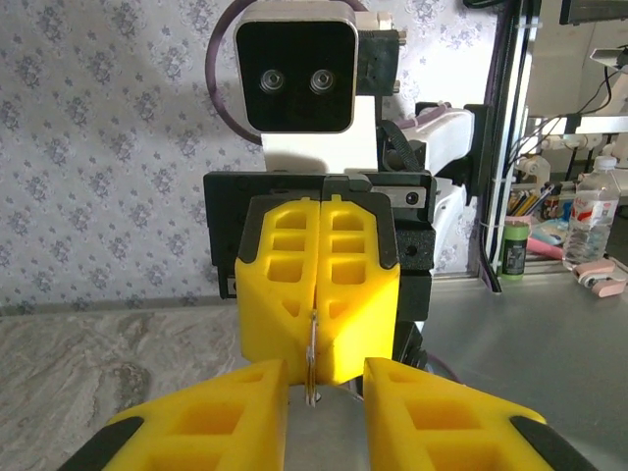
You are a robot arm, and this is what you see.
[request] nearer the camera? the surface at (x=423, y=104) or the surface at (x=204, y=258)
[reply] Comparing the surface at (x=423, y=104) with the surface at (x=204, y=258), the nearer to the camera is the surface at (x=423, y=104).
[request] nearer the camera? the surface at (x=342, y=331) or the surface at (x=248, y=19)
[reply] Comparing the surface at (x=342, y=331) with the surface at (x=248, y=19), the nearer to the camera is the surface at (x=342, y=331).
[request] nearer the camera? the surface at (x=374, y=224) or the surface at (x=238, y=194)
[reply] Comparing the surface at (x=374, y=224) with the surface at (x=238, y=194), the nearer to the camera is the surface at (x=374, y=224).
[request] I'd like to know the distance between the surface at (x=248, y=19) and the surface at (x=263, y=343).
[reply] Measured point to point, the surface at (x=248, y=19) and the surface at (x=263, y=343) are 4.2 inches apart.
